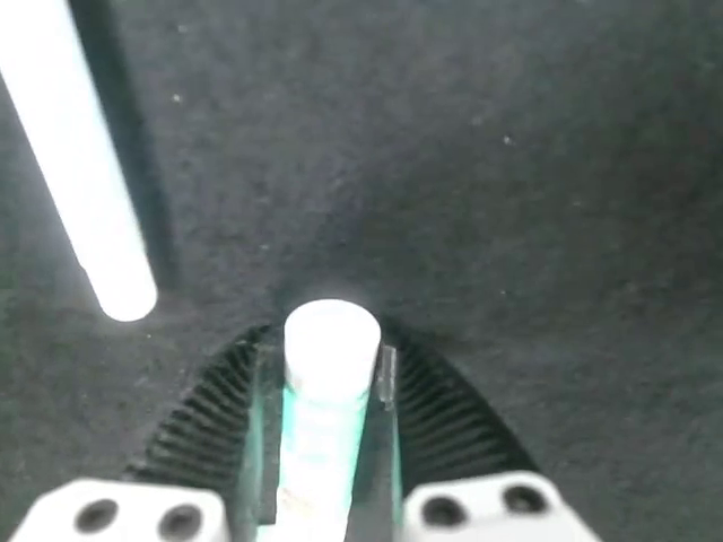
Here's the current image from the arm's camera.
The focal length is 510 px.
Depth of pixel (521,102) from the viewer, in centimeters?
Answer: 8.8
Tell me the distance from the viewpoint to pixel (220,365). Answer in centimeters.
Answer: 10.8
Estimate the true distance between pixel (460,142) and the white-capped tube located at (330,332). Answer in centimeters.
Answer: 5.0
